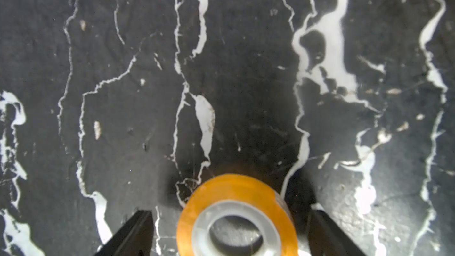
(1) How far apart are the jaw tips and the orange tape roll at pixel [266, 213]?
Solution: 3 cm
